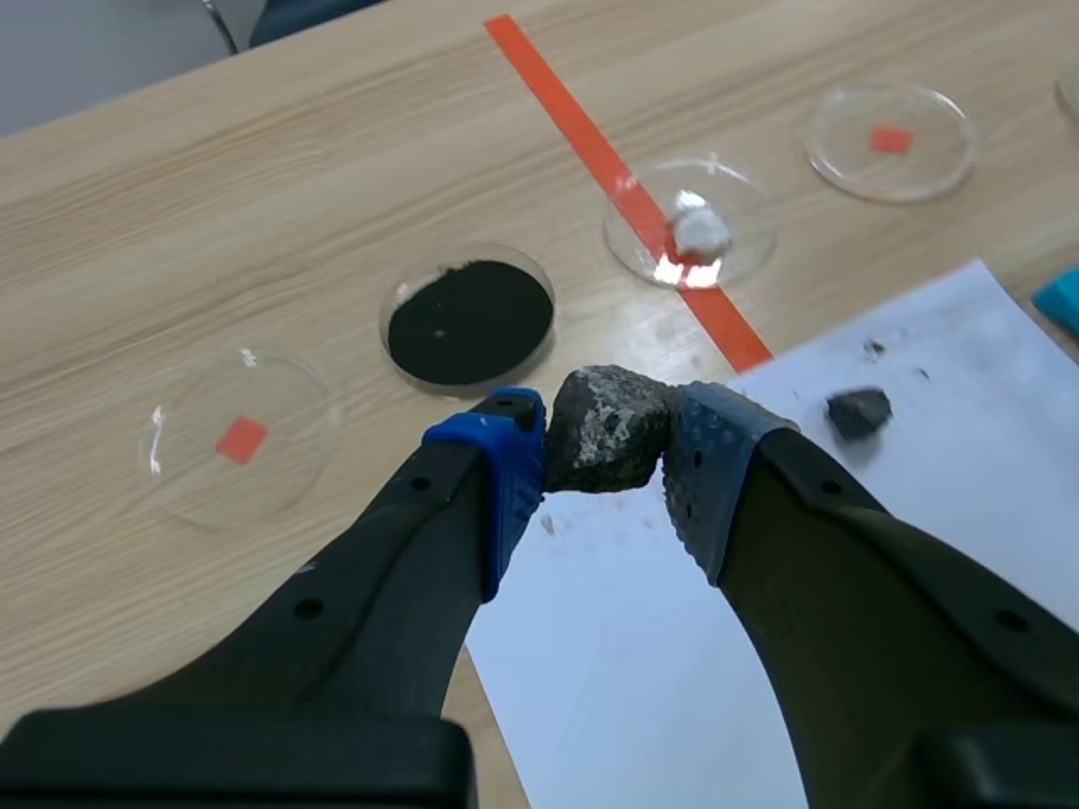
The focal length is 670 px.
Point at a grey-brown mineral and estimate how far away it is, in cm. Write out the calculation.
Position in the image: (607, 427)
Opposite edges: (602, 492), (613, 364)
Span in the image = √((613 − 602)² + (492 − 364)²) = 128 px
Physical span ≈ 2.7 cm
Distance = focal length × physical span ÷ span in the image = 670 × 2.7 ÷ 128 = 14.1 cm
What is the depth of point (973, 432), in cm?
28.9
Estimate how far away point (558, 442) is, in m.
0.14
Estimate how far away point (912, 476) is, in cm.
28.2
